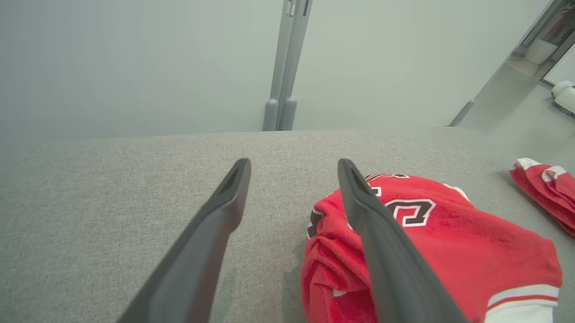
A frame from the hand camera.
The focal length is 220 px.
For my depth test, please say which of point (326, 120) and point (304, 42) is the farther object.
Point (326, 120)
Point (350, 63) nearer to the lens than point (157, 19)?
No
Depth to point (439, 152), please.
14.3 in
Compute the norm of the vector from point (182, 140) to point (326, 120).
21.3 in
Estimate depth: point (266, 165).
10.3 in
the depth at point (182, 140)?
10.6 in
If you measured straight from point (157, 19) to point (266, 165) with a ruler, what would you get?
15.0 in
